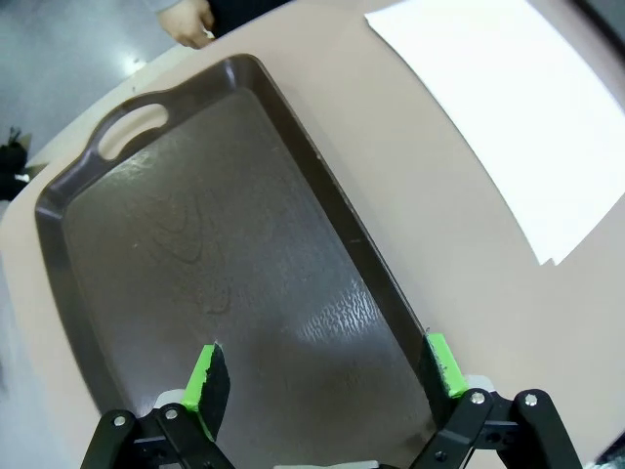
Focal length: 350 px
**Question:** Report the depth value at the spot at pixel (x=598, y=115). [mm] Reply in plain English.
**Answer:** 275 mm, roughly.

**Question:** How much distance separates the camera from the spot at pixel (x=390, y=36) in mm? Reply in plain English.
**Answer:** It's roughly 310 mm from the lens.

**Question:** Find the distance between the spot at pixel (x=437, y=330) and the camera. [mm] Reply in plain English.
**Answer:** I'd say 263 mm.

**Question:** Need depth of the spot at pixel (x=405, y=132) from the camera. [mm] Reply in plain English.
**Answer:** Close to 292 mm.

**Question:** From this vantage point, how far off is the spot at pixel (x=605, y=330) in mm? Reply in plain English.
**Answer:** Looks like 243 mm.

